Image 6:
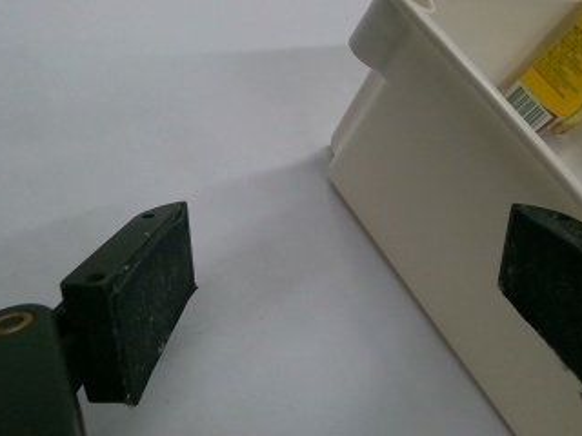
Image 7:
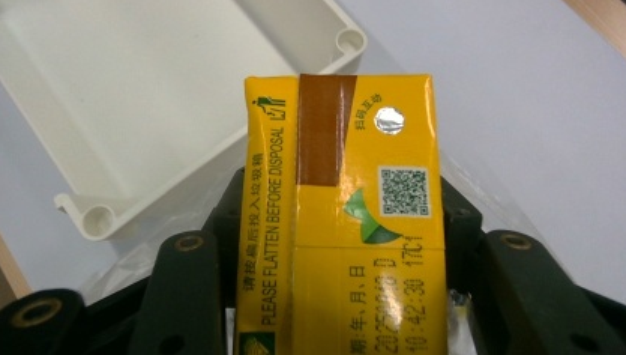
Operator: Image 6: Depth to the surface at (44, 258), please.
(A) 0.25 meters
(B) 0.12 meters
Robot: B
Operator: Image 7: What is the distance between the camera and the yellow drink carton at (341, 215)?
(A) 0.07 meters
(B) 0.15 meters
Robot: A
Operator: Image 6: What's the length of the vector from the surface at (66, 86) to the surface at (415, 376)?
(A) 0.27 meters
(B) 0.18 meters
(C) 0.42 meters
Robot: B
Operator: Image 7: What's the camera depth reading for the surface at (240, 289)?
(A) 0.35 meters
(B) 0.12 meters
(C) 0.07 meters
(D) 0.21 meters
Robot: C
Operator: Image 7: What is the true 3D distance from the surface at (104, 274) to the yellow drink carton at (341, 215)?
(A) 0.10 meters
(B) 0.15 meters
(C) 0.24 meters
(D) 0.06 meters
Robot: C
